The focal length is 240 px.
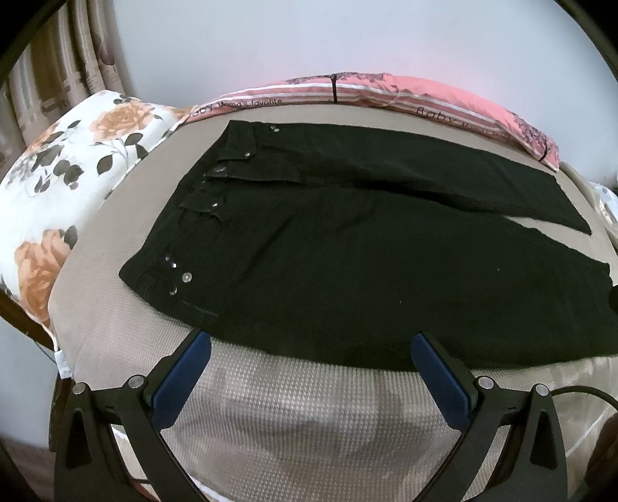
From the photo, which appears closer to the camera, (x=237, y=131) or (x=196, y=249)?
(x=196, y=249)

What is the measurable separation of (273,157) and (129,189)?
11.01 inches

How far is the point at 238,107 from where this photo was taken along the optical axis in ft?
1.55

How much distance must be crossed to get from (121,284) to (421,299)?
31.2cm

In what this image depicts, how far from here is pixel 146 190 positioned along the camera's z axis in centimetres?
31.6

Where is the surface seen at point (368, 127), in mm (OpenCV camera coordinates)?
(105, -242, 376)

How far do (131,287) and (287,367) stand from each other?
0.18 m

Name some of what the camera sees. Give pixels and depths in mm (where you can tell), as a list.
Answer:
- floral pillow (65,193)
- beige mattress cover (309,416): 137 mm

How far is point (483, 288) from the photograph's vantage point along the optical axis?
18.5cm

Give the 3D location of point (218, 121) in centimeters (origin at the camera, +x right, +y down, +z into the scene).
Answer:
(-21.7, -32.7, 46.0)

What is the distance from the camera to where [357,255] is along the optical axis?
8.26 inches

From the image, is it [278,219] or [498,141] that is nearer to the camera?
[278,219]

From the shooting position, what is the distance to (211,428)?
0.429ft

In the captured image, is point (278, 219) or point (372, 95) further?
point (372, 95)

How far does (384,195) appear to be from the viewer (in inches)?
9.95

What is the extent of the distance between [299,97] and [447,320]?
517 mm

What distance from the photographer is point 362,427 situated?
0.426ft

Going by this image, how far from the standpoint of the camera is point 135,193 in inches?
12.45
